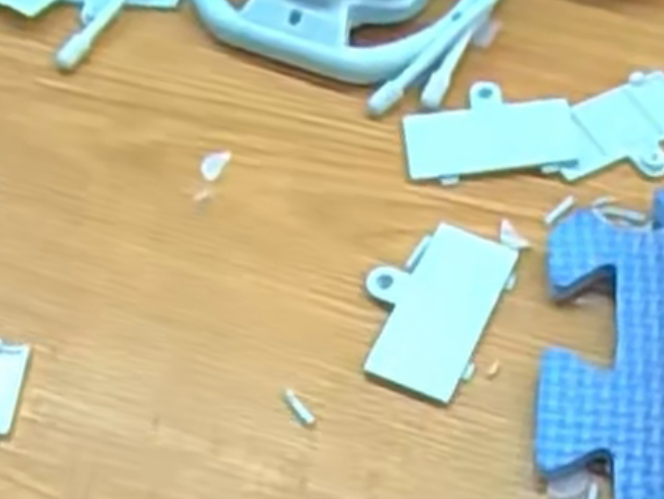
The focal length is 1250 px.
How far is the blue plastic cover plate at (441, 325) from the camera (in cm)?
34.9
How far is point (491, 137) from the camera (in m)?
0.391
